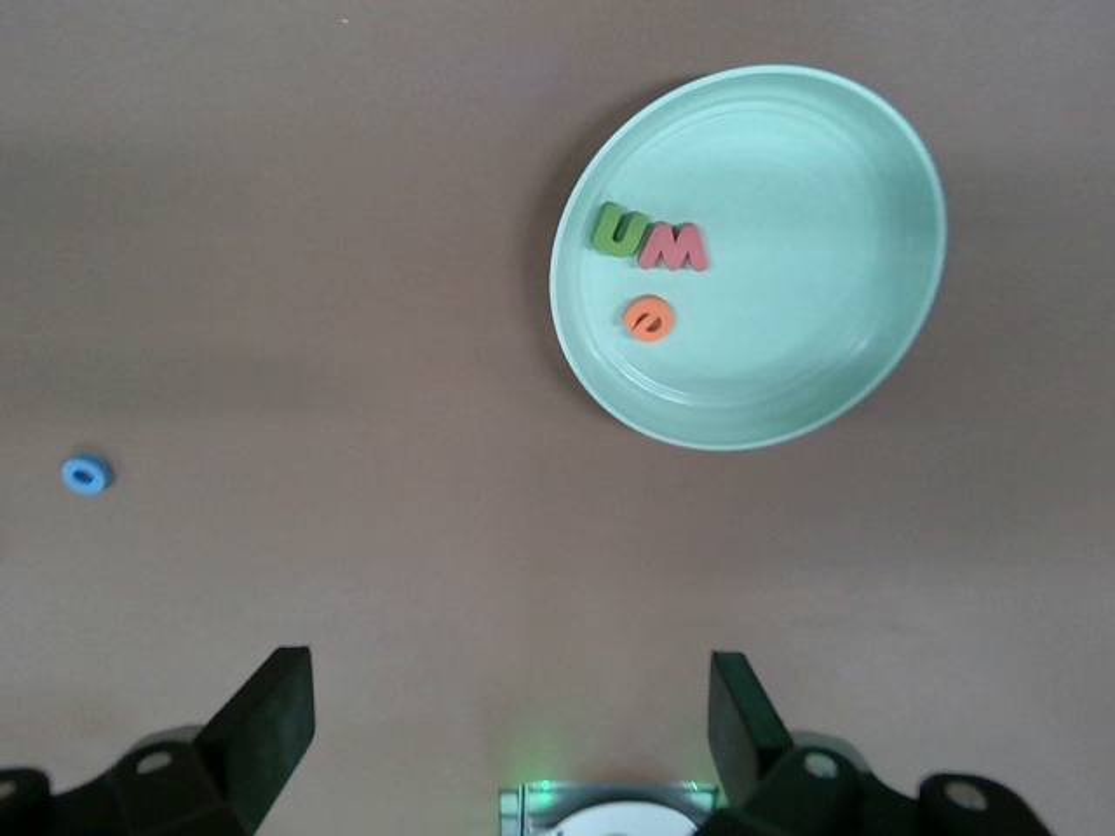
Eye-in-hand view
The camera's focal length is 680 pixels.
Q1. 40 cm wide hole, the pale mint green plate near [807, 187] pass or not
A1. Yes.

